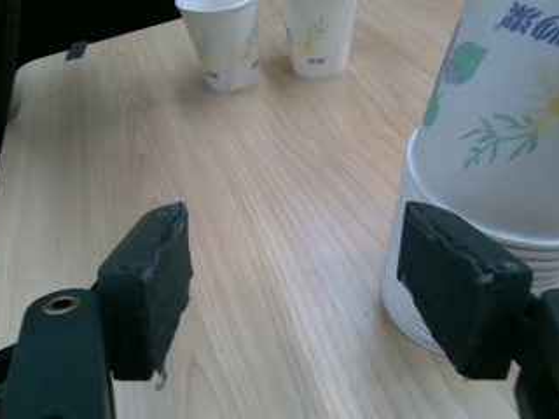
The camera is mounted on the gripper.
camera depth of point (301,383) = 18.2 cm
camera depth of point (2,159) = 33.2 cm
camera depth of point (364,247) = 23.1 cm
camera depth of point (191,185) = 28.2 cm
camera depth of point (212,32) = 31.2 cm
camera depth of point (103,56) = 44.3 cm
